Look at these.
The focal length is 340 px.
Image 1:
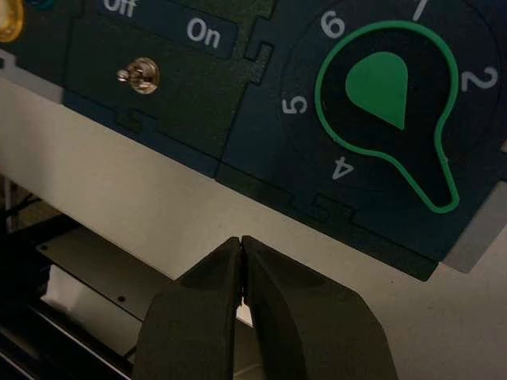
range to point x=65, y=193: 12 inches
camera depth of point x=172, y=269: 11 inches
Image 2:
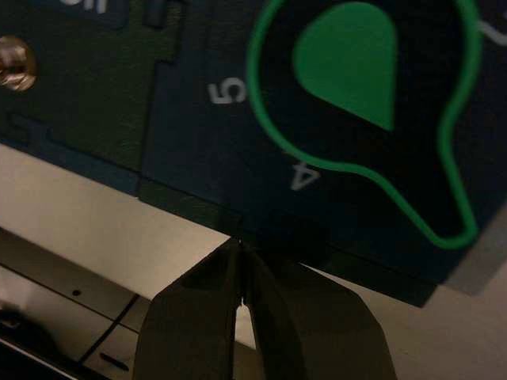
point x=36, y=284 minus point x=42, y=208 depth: 6 inches
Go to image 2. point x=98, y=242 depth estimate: 9 inches
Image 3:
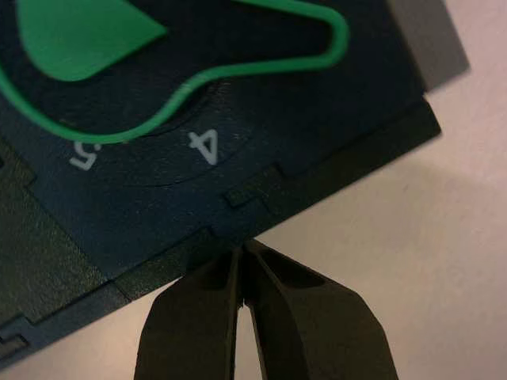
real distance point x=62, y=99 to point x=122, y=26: 1 inch
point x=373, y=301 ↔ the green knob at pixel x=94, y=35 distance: 8 inches
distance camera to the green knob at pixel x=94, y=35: 3 inches
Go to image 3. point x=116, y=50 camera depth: 3 inches
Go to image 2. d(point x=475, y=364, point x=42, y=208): 12 inches
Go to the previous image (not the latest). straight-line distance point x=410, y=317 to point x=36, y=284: 15 inches
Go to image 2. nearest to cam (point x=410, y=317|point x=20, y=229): point x=410, y=317
